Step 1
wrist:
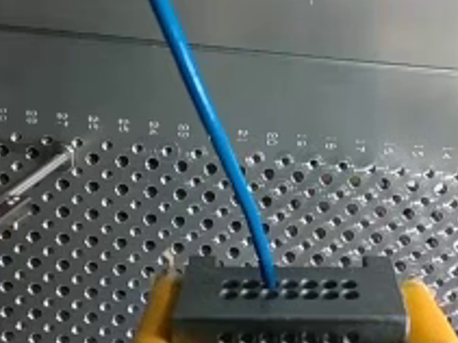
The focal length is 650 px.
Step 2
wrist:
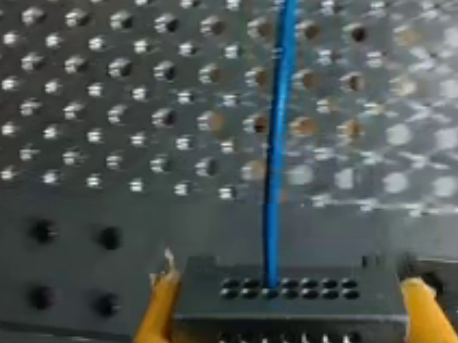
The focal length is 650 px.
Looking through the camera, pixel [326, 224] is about 0.271m away.
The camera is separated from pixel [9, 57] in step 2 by 0.301m.
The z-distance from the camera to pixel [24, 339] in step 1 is 0.493m.
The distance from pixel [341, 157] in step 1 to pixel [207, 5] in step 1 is 0.133m.
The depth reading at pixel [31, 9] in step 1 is 0.431m.
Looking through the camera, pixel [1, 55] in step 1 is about 0.441m away.
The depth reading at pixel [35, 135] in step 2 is 0.299m.
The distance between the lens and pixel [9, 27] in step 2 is 0.301m.
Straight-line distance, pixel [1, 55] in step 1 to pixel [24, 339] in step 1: 0.206m.
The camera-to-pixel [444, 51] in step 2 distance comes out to 0.261m.
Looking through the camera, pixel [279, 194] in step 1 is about 0.452m away.
